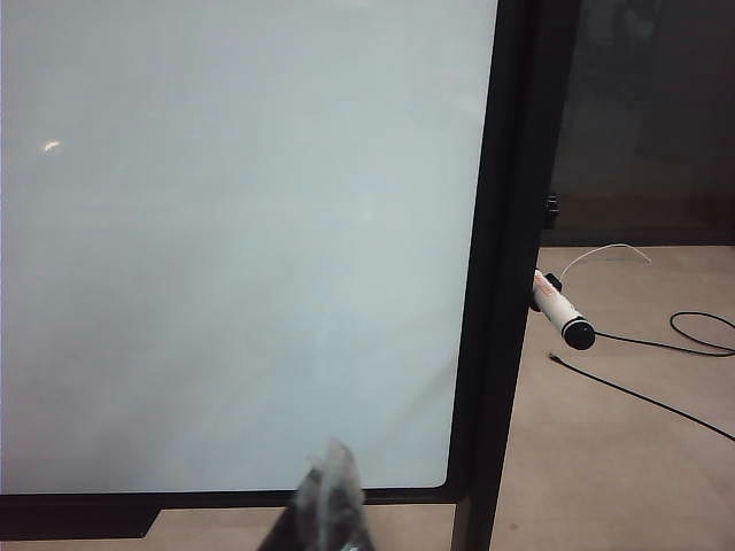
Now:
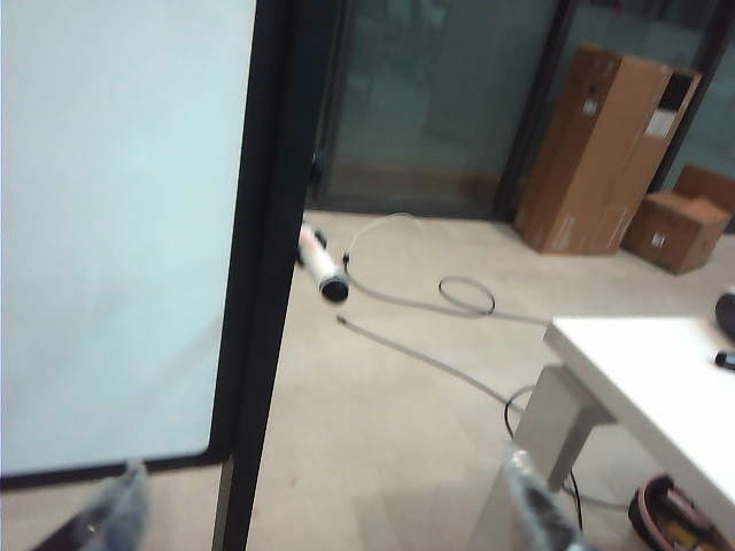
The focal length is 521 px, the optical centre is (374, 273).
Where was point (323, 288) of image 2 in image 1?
[565, 334]
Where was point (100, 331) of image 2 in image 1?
[357, 368]
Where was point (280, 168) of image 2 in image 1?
[513, 215]
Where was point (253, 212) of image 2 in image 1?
[486, 258]
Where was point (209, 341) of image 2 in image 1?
[446, 379]
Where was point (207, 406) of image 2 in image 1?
[445, 442]
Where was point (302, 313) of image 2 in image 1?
hidden
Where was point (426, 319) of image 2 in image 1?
[656, 359]
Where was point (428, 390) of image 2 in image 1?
[665, 441]
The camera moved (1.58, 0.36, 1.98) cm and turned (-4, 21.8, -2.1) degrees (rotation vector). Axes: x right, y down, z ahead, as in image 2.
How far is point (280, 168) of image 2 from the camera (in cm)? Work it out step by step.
In image 1: (513, 215)
Lens distortion: small
Without the rotation = (513, 215) rotated by (4, -21.8, 2.1) degrees = (314, 181)
Shift in x = 314 - 280 = 34 px
Pixels from centre = 314 - 374 = -60 px
Depth = (focal length * move right - pixels from centre * move ahead) / shift = (521 * 1.58 - (-60) * 1.98) / 34 = (823.18 - (-118.8)) / 34 = 941.98 / 34 = 27.7 cm
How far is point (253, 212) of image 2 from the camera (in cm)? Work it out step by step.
In image 1: (486, 258)
Lens distortion: small
Without the rotation = (486, 258) rotated by (4, -21.8, 2.1) degrees = (286, 222)
Shift in x = 286 - 253 = 33 px
Pixels from centre = 286 - 374 = -88 px
Depth = (focal length * move right - pixels from centre * move ahead) / shift = (521 * 1.58 - (-88) * 1.98) / 33 = (823.18 - (-174.24)) / 33 = 997.42 / 33 = 30.2 cm
